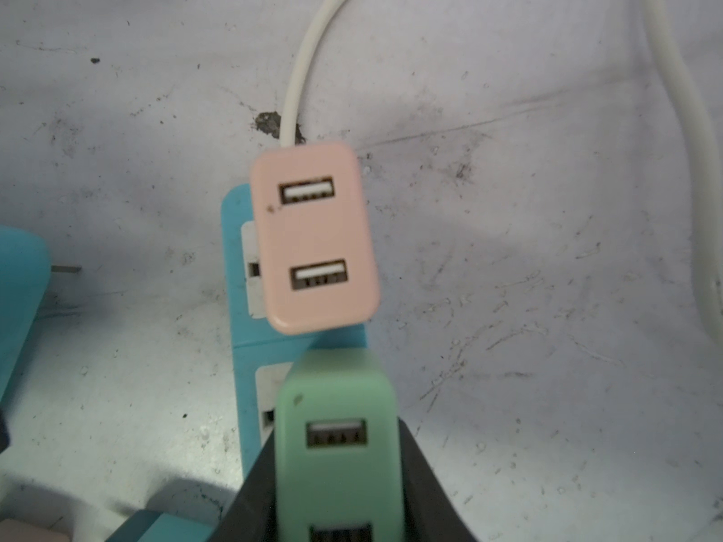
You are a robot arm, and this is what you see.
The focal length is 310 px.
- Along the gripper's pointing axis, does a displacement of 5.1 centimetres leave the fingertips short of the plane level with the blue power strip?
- no
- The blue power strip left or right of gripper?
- left
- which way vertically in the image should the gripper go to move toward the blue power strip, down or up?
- up
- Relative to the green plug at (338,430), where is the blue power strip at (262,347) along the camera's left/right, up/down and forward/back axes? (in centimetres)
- 2.7 centimetres to the left, 0.3 centimetres up, 4.9 centimetres forward
